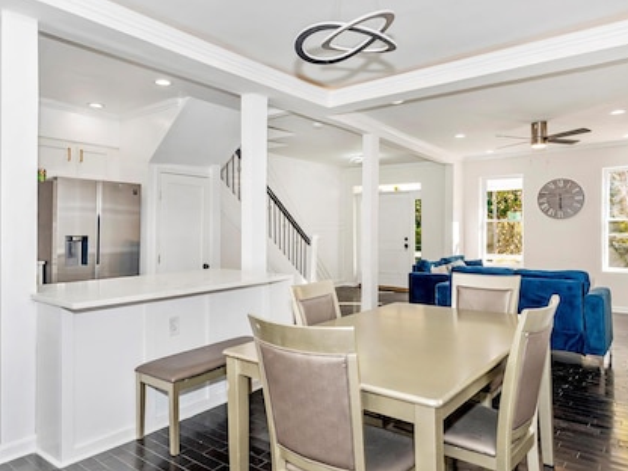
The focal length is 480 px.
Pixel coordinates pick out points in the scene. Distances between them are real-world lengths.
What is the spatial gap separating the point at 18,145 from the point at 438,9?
8.94ft

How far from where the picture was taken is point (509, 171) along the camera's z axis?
28.4 feet

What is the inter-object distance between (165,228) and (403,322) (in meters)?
3.78

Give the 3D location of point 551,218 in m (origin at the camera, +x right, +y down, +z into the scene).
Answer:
(3.95, -0.28, 8.25)

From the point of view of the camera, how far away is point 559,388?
13.0 feet

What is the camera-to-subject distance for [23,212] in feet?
8.83

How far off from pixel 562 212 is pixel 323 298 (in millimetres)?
6627

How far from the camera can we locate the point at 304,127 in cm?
640

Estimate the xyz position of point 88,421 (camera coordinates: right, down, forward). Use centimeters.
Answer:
(-131, 108, 267)

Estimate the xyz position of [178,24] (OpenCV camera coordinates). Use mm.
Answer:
(-938, -1447, 3328)

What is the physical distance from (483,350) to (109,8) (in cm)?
288

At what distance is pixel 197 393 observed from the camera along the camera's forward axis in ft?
11.0

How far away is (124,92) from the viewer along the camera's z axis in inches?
185

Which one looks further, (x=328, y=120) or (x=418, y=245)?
(x=418, y=245)

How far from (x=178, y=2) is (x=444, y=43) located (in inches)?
78.1

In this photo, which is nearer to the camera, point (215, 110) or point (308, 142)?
point (215, 110)

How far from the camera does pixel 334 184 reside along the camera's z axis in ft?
34.1

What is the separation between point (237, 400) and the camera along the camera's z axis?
1962mm

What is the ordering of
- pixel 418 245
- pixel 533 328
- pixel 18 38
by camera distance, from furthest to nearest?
1. pixel 418 245
2. pixel 18 38
3. pixel 533 328

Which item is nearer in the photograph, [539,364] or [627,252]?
[539,364]

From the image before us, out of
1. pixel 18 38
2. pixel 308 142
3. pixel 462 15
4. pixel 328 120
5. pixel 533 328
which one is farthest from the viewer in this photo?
pixel 308 142

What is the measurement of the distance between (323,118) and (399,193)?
4919 mm

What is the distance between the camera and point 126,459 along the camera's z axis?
262 centimetres
